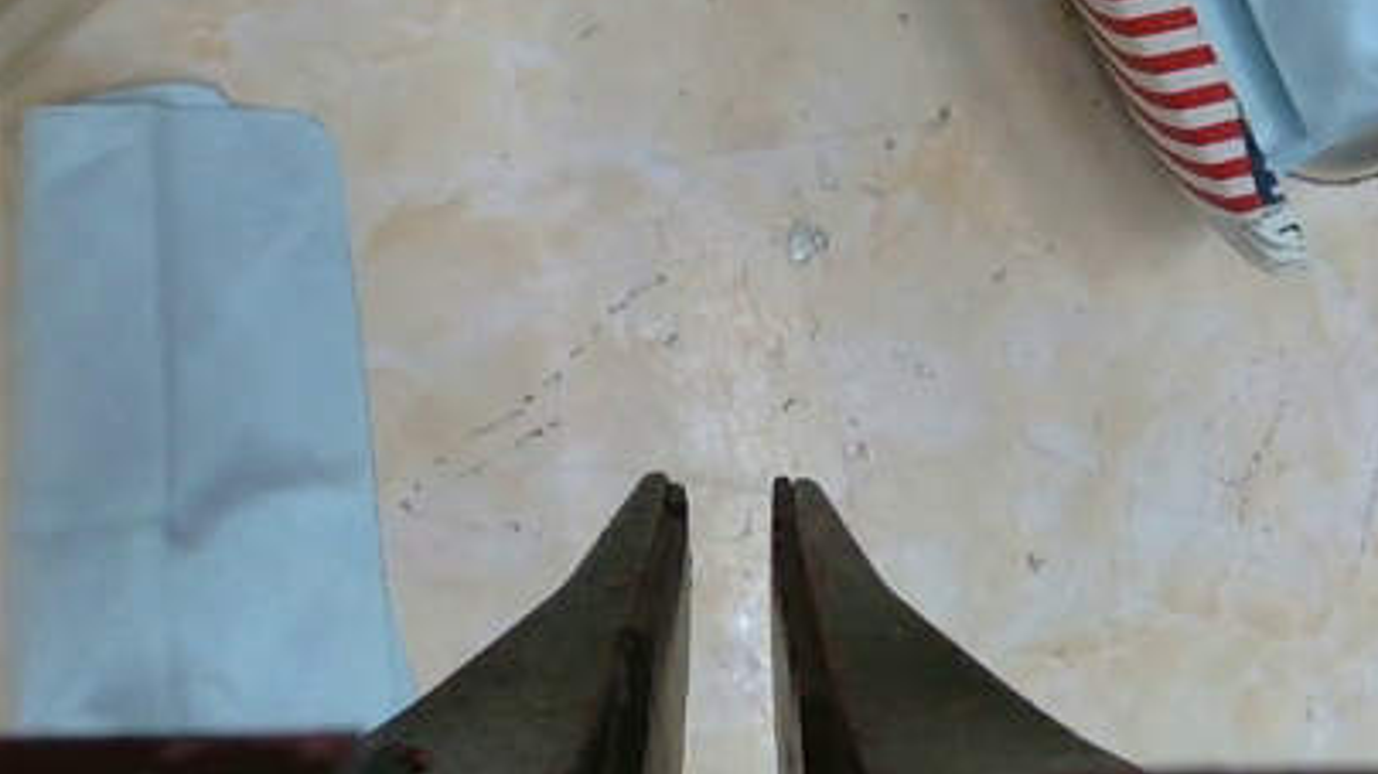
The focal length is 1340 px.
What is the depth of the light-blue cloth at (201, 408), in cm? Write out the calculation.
Physical size ≈ 5.7 cm
Endpoints: (18, 412), (362, 405)
Size in pixels = √((362 − 18)² + (412 − 405)²) = 344 px
Distance = focal length × physical size ÷ size in pixels = 1340 × 5.7 ÷ 344 = 22.2 cm
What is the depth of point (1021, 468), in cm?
29.9
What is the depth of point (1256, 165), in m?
0.26
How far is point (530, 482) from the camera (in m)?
0.26
